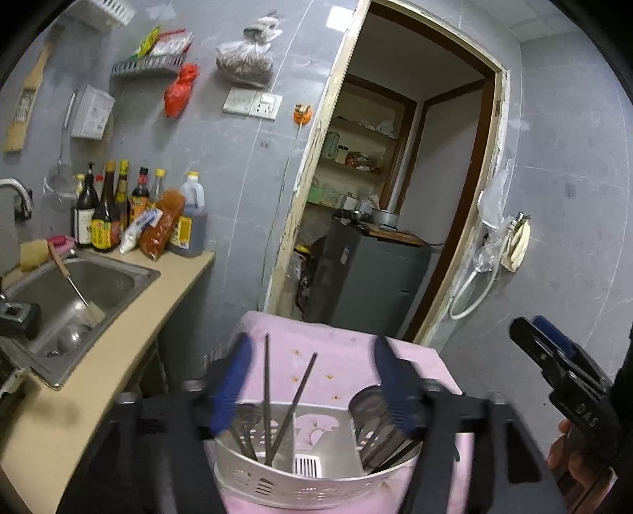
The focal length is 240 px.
(1) Is the camera more than 300 centimetres away from the grey cabinet at pixel column 367, row 285? Yes or no?
Solution: no
(2) What's the depth of the pink flowered cloth at pixel column 340, row 356 in this frame in centimeters? Digits only.
Solution: 45.5
(3) Is the spot at column 346, row 96 in front of the spot at column 250, row 167, as seen from the camera? Yes or no?
Solution: no
